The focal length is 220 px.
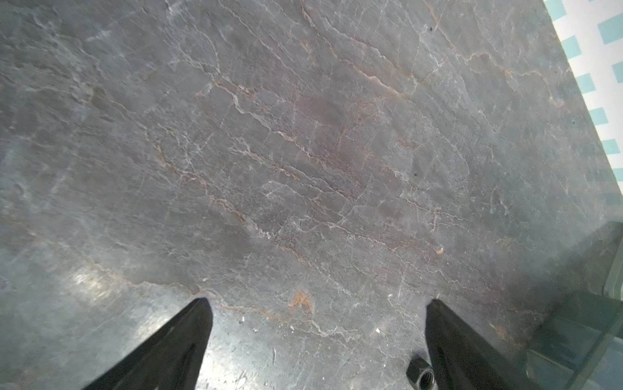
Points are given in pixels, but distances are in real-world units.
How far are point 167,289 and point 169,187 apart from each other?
0.181ft

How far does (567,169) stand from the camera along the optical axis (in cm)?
29.7

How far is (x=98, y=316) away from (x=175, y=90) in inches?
4.84

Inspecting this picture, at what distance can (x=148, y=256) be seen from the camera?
123 mm

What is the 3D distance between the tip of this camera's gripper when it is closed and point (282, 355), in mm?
82

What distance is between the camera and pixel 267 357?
0.15m

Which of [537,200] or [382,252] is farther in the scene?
[537,200]

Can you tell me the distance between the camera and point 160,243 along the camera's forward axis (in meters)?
0.12

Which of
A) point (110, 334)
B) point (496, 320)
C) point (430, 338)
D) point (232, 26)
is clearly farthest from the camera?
point (496, 320)

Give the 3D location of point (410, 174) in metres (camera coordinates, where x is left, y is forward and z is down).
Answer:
(-0.086, 0.195, -0.013)

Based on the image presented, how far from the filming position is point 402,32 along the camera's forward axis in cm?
19.5

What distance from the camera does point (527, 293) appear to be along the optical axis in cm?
25.8

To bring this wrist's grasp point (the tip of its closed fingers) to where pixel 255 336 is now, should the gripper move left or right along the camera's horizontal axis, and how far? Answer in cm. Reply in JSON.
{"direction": "left", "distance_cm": 3.9}

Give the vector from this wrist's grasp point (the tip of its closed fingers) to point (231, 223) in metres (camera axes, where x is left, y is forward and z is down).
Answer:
(0.053, 0.044, -0.030)

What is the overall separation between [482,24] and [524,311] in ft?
1.01

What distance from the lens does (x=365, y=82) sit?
7.05 inches

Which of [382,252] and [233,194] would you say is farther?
[382,252]

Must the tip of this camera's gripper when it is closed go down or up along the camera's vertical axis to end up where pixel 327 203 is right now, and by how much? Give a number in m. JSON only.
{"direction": "up", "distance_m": 0.041}

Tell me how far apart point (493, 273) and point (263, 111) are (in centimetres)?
27.9

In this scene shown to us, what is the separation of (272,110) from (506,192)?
269mm

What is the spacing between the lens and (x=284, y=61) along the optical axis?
0.15 metres

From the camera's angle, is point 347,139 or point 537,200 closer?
point 347,139

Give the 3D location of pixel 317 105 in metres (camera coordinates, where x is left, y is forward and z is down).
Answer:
(-0.002, 0.163, -0.059)

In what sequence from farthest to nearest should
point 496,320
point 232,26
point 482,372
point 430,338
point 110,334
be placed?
point 496,320, point 232,26, point 110,334, point 430,338, point 482,372

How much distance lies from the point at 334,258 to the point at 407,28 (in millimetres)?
200

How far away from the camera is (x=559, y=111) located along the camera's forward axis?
0.960ft

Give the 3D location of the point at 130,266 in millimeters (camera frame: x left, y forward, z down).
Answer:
(102, 120, 40)
